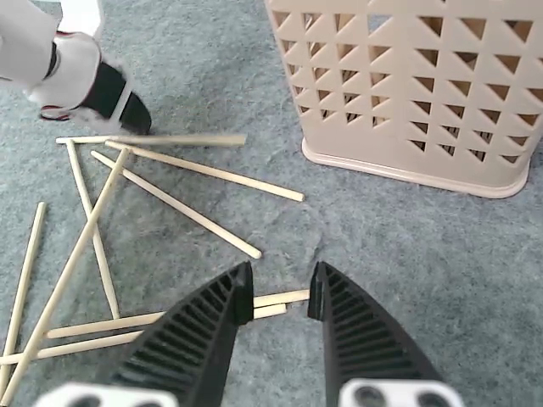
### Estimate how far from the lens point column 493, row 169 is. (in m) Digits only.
0.216

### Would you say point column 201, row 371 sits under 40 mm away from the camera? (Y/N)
N

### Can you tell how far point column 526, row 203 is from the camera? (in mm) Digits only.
226

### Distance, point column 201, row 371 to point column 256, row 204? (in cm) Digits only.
19.0

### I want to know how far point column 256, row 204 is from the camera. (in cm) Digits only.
27.1

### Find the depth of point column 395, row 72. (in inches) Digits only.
7.2

